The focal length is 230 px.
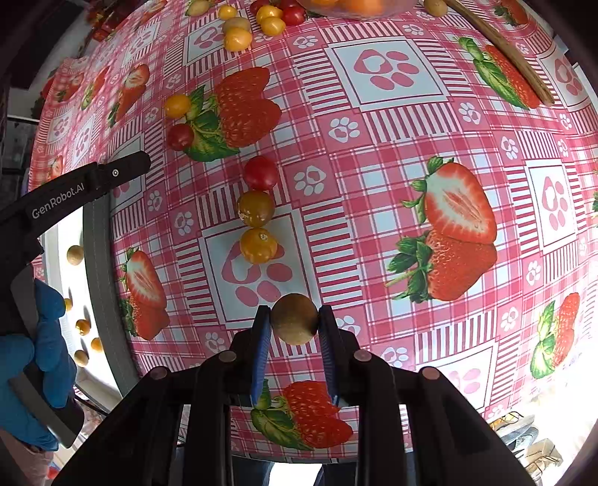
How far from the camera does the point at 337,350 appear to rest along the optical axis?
0.082 m

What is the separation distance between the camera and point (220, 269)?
0.504 ft

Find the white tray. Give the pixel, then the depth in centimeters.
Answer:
(98, 262), 16.6 centimeters

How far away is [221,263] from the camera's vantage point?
6.01 inches

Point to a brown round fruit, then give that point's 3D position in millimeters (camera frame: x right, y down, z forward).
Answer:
[294,318], at (1, 30, 108)

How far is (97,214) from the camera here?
0.166 m

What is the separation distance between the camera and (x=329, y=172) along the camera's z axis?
0.131 meters

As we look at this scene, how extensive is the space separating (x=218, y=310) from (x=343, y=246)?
0.321 ft

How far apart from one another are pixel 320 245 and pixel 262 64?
15.0 cm

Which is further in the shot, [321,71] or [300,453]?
[300,453]

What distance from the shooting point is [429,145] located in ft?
0.372

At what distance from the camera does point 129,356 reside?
188 millimetres

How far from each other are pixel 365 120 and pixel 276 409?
0.717 ft

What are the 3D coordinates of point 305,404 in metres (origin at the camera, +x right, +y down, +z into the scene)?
(0.009, 0.113, 0.148)

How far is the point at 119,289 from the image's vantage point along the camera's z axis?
0.185 metres

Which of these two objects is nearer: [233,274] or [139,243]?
[233,274]

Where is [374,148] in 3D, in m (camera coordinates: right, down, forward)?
(0.050, -0.065, 0.123)
